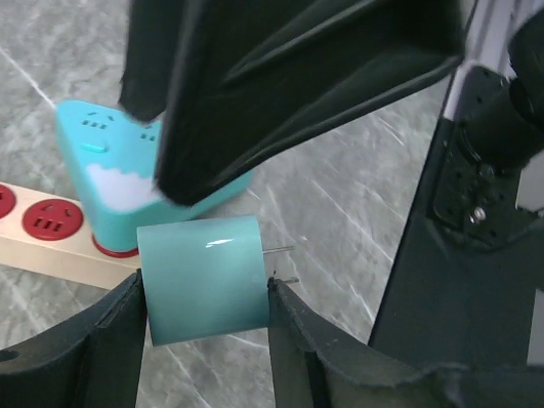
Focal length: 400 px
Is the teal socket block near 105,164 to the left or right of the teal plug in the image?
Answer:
left
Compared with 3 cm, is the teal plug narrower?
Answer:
no
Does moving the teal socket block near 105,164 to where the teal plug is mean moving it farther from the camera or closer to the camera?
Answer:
closer
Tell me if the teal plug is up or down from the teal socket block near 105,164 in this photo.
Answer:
down
